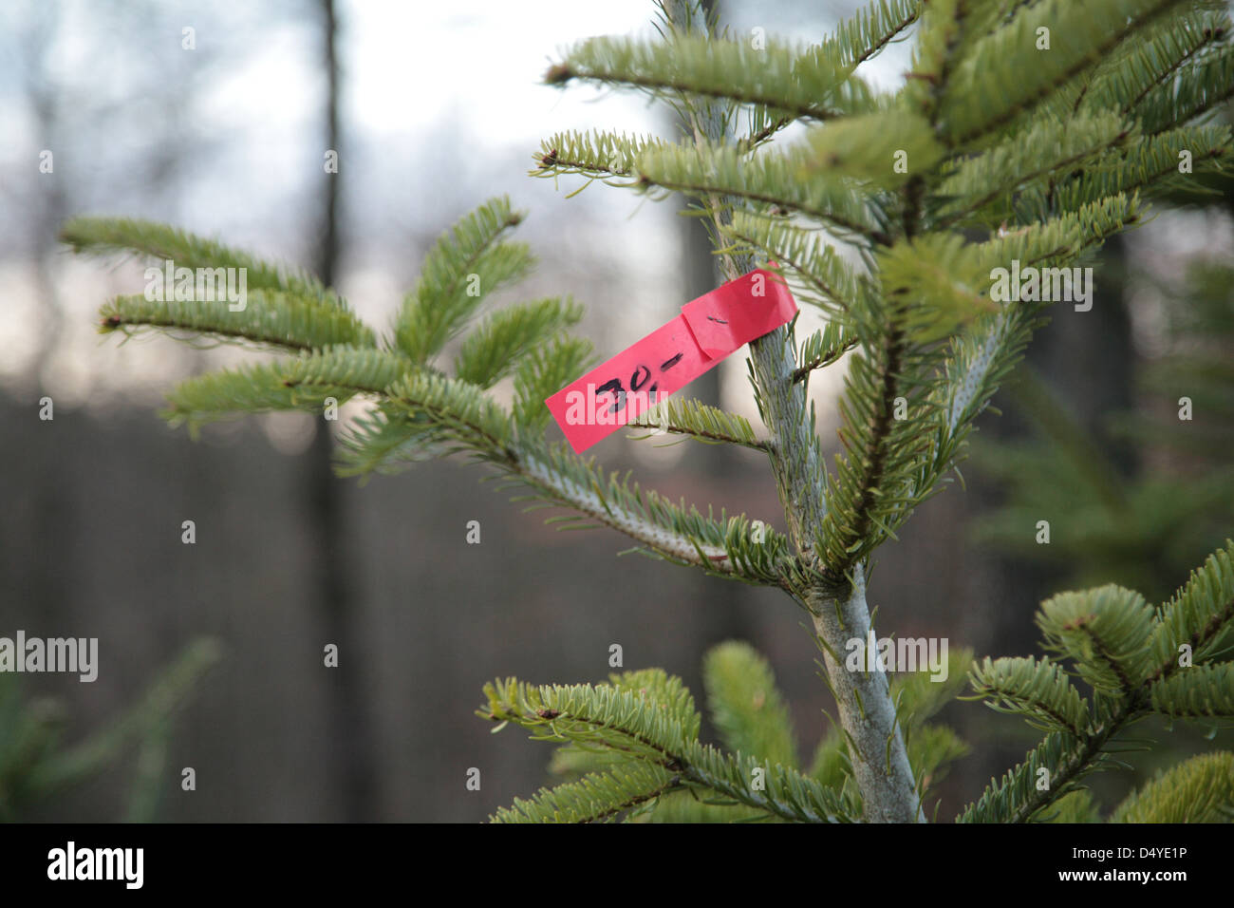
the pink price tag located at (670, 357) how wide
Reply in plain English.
A grasp on the pink price tag located at (670, 357) requires a jaw opening of about 26 mm.
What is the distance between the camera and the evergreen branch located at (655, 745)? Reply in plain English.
Relative to the camera, the evergreen branch located at (655, 745) sits at a depth of 344 mm.
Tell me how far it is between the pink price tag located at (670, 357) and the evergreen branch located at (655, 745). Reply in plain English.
Between the pink price tag located at (670, 357) and the evergreen branch located at (655, 745), the distance is 161 mm.
